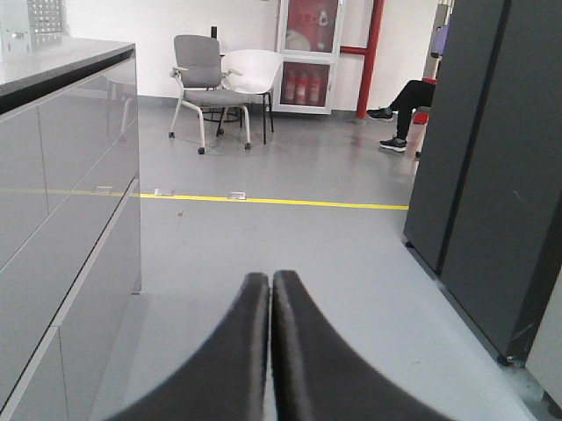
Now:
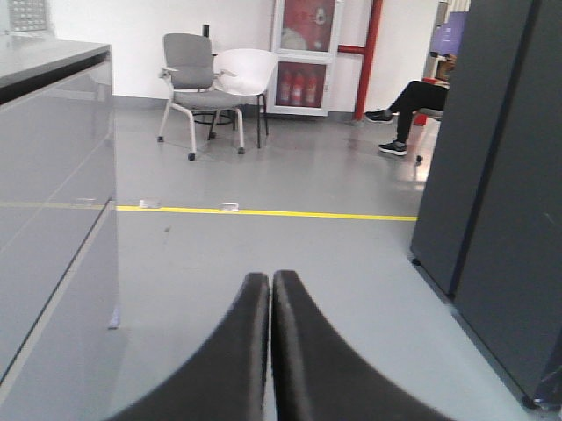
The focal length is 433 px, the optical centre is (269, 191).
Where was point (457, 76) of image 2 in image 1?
[445, 73]
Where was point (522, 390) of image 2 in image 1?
[497, 350]
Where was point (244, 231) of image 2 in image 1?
[251, 216]
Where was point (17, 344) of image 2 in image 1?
[76, 275]
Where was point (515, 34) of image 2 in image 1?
[492, 35]
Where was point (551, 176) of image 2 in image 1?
[520, 159]
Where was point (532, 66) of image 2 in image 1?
[506, 63]
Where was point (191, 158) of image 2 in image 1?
[201, 152]
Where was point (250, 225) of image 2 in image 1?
[256, 212]
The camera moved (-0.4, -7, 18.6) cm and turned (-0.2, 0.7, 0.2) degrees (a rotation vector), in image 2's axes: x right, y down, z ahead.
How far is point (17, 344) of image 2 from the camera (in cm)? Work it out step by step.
Match in image 1: (76, 275)
Lens distortion: small
Corrected for the turn = (76, 275) rotated by (0.2, -0.7, -0.2) degrees = (70, 275)
Disparity in y = 275 − 344 = -69 px
Pixels from centre = 275 − 191 = 84 px
Depth = (focal length × move down − pixels from centre × move ahead) ÷ disparity = (433 × (-7) − 84 × 18.6) ÷ (-69) = (-3031 − 1562.4) ÷ (-69) = -4593.4 ÷ (-69) = 66.6 cm
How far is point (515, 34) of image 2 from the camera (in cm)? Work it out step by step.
Match in image 1: (492, 35)
Lens distortion: small
Corrected for the turn = (492, 35) rotated by (0.2, -0.7, -0.2) degrees = (485, 33)
Disparity in x = 485 − 515 = -30 px
Pixels from centre = 485 − 269 = 216 px
Depth = (focal length × move right − pixels from centre × move ahead) ÷ disparity = (433 × (-0.4) − 216 × 18.6) ÷ (-30) = (-173.2 − 4017.6) ÷ (-30) = -4190.8 ÷ (-30) = 139.7 cm
